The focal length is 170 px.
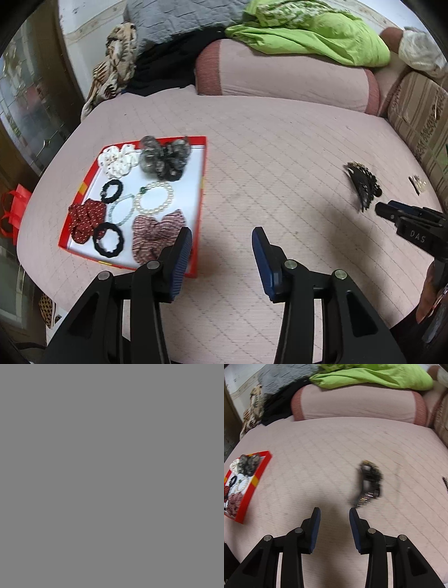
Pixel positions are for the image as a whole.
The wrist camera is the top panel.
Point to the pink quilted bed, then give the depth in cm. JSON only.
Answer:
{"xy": [266, 157], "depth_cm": 33.7}

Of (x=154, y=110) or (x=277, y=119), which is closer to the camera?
(x=277, y=119)

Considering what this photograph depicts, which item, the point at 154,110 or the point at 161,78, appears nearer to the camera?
the point at 154,110

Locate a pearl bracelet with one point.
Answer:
[155,197]

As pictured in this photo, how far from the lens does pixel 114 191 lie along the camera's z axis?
0.288m

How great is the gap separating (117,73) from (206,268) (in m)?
0.833

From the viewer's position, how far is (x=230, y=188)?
29.2 centimetres

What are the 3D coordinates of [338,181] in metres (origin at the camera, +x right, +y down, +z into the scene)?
(0.236, -0.013, 0.293)

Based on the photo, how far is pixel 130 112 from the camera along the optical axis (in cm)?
50.0

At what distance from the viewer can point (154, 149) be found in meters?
0.276

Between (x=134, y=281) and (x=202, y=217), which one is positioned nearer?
(x=134, y=281)

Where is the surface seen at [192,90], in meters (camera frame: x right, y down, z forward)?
(-0.115, -0.377, 0.587)

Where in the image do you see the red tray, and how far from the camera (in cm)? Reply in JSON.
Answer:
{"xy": [202, 179], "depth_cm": 30.2}

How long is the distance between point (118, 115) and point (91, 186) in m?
0.343

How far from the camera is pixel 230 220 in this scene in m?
0.254

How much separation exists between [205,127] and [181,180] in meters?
0.182

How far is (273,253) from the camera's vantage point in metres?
0.081

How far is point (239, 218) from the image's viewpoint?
10.07 inches

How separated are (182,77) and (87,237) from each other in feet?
2.129

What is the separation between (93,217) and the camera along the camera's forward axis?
0.740 ft
